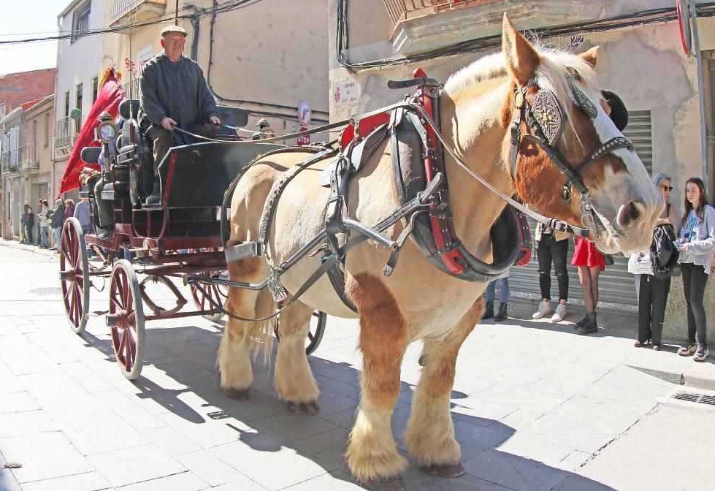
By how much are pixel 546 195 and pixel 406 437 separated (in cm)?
166

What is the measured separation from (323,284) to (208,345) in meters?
3.05

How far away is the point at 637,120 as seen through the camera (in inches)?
257

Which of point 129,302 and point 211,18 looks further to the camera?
point 211,18

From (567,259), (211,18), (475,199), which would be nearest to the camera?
(475,199)

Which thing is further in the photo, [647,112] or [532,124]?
[647,112]

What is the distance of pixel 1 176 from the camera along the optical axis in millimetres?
32677

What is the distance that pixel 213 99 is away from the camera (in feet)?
16.8

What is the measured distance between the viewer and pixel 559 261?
270 inches

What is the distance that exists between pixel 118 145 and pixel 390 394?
4192 mm

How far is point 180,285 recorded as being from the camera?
1025 centimetres

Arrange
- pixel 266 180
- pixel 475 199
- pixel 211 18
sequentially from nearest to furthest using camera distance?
pixel 475 199, pixel 266 180, pixel 211 18

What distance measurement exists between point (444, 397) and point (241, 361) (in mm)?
1785

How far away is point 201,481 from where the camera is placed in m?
2.85

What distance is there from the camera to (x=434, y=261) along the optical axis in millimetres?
2446

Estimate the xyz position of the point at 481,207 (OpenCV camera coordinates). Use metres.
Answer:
(0.57, -0.18, 2.52)

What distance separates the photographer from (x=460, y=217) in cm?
256

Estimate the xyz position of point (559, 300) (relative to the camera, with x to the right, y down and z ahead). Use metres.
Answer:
(2.59, 0.71, 6.98)

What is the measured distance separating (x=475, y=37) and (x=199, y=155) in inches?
191

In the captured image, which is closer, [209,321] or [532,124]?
[532,124]

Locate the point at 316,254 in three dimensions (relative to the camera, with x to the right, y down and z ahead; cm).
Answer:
(-23, 5, 306)

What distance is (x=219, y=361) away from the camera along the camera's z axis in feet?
14.0

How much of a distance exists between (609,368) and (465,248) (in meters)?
3.41
